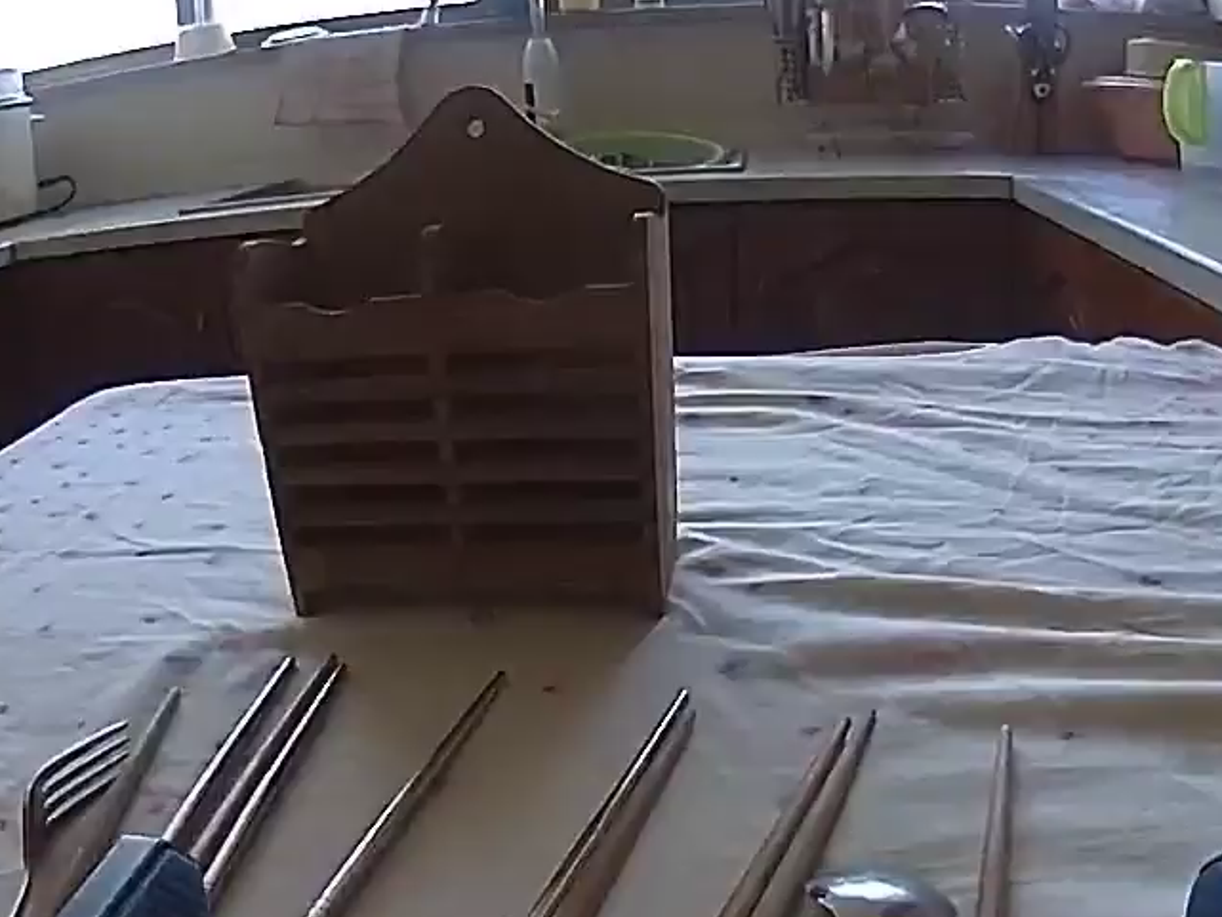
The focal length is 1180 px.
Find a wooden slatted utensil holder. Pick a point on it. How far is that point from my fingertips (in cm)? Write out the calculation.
Where the fingertips would meet: pixel (700, 832), depth ≈ 12.9 cm
Wooden slatted utensil holder: pixel (458, 357), depth ≈ 38.5 cm
Forward = object depth − fingertip depth = 38.5 − 12.9 = 25.6 cm
Right of the fingertips ≈ -7.8 cm
Down from the fingertips ≈ -8.7 cm
Total distance = √(forward² + right² + down²) = √(25.6² + (-7.8)² + (-8.7)²) = 28.1 cm
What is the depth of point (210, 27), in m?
1.974
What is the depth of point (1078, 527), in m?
0.465
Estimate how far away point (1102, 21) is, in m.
1.766
